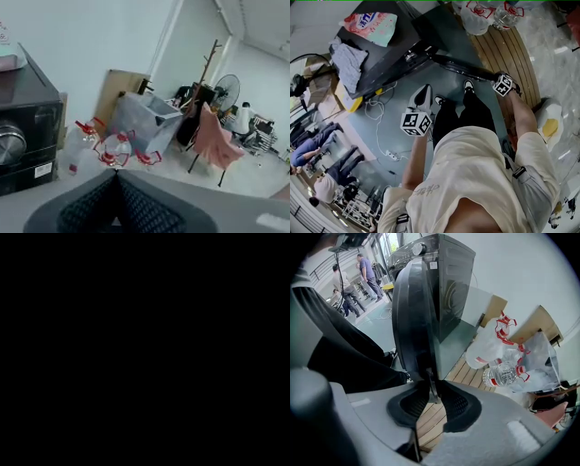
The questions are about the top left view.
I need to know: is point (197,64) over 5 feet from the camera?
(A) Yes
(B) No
A
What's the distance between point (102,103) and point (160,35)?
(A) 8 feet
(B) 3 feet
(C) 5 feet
B
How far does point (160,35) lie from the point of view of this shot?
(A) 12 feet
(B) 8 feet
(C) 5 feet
C
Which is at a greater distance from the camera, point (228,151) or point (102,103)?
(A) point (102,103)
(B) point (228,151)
B
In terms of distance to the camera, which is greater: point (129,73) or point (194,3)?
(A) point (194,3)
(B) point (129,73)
A
